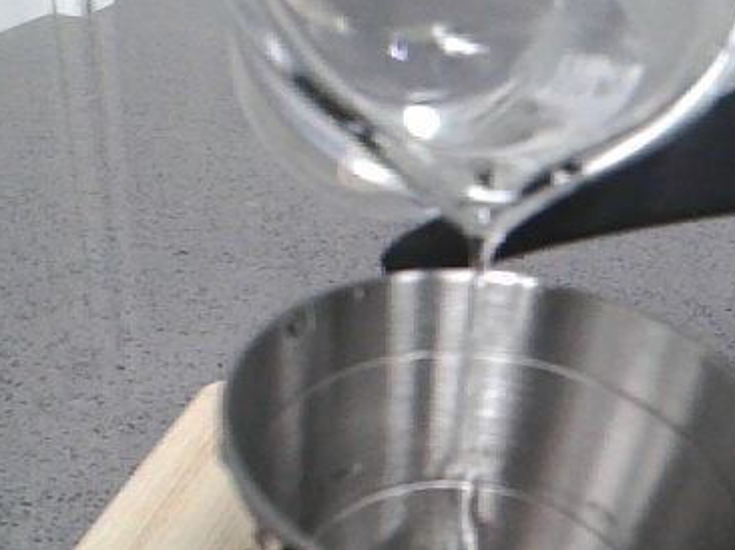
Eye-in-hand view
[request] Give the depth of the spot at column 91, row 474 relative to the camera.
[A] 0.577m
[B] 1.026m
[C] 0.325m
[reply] C
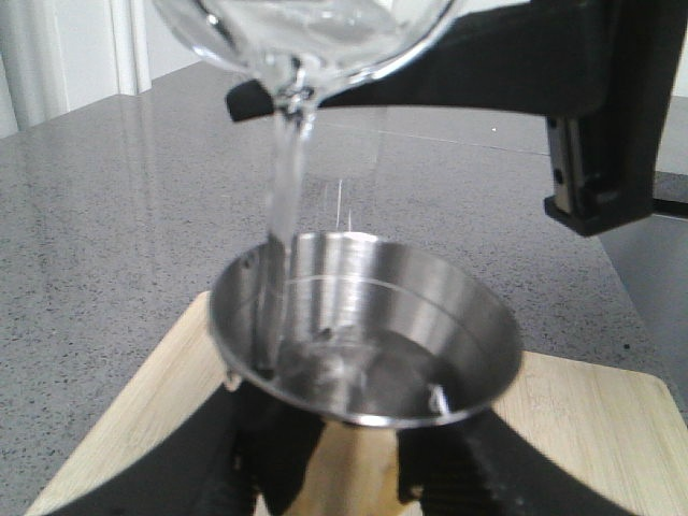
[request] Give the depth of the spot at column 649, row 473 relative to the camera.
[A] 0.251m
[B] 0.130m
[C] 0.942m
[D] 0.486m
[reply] A
